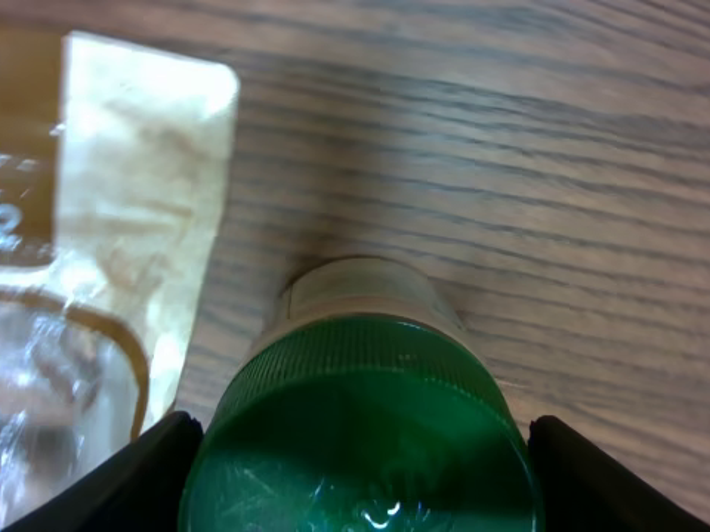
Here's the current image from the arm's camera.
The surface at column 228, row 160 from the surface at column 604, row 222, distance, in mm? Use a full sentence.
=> The surface at column 604, row 222 lies at a distance from the surface at column 228, row 160 of about 124 millimetres.
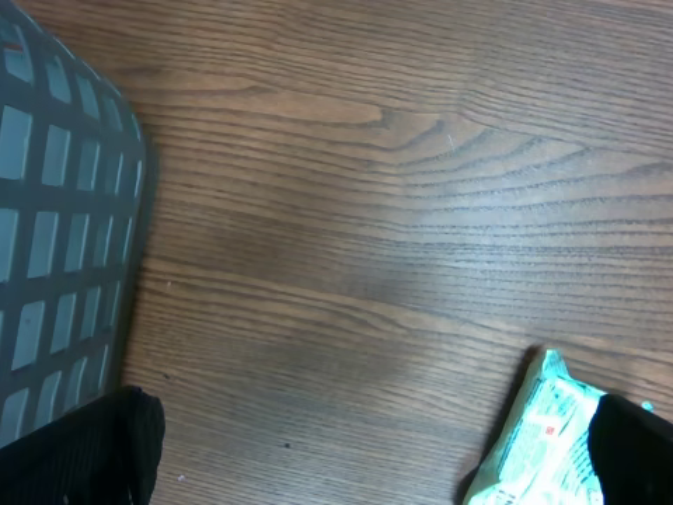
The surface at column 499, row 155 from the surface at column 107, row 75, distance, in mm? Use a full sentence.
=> The surface at column 107, row 75 lies at a distance from the surface at column 499, row 155 of about 259 millimetres.
